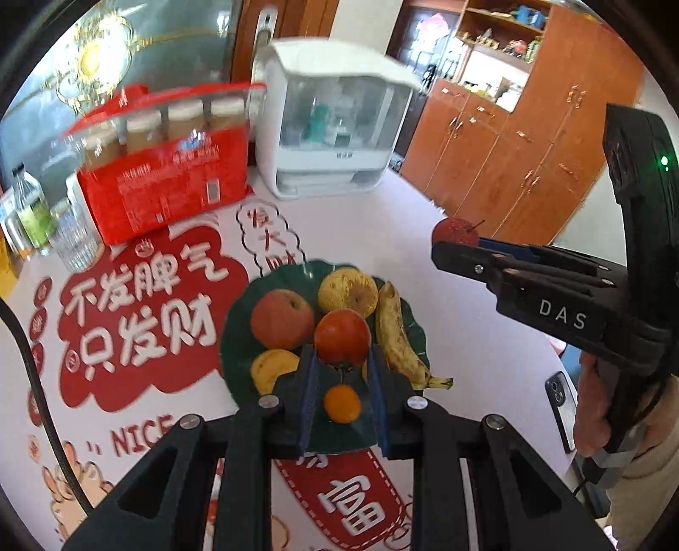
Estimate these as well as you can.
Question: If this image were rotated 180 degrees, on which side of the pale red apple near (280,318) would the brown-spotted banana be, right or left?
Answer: left

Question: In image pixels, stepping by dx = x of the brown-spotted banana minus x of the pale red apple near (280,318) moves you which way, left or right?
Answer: right

